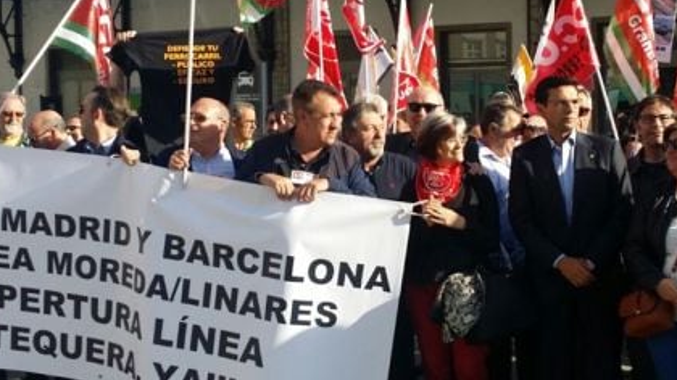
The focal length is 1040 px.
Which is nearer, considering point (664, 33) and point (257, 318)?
point (257, 318)

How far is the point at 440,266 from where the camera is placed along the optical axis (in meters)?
4.92

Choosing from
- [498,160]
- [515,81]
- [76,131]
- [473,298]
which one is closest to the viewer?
[473,298]

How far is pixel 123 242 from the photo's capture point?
517 centimetres

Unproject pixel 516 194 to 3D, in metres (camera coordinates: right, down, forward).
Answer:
(0.85, 0.02, 4.95)

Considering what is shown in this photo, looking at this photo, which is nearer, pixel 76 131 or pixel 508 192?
pixel 508 192

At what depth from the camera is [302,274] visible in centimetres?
480

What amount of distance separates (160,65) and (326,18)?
4.54 ft

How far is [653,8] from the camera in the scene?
1003cm

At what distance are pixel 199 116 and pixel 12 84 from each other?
15.7 meters

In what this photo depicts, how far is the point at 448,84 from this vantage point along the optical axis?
16563mm

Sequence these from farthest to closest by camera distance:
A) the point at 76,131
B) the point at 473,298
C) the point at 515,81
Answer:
the point at 515,81
the point at 76,131
the point at 473,298

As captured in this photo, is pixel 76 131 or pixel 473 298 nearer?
pixel 473 298

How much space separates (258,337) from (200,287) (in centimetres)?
38

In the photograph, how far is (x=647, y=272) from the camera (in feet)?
14.7

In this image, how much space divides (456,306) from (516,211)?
1.82 ft

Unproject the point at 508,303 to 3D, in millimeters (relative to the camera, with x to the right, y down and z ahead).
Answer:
(785, 523, 4823)

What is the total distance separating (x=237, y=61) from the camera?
353 inches

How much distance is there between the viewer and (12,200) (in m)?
5.37

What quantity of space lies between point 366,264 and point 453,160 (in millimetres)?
658

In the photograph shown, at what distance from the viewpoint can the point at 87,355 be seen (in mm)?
5285

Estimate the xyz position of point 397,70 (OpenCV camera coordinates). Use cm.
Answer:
(46, -93, 802)

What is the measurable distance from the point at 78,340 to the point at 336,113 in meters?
1.76
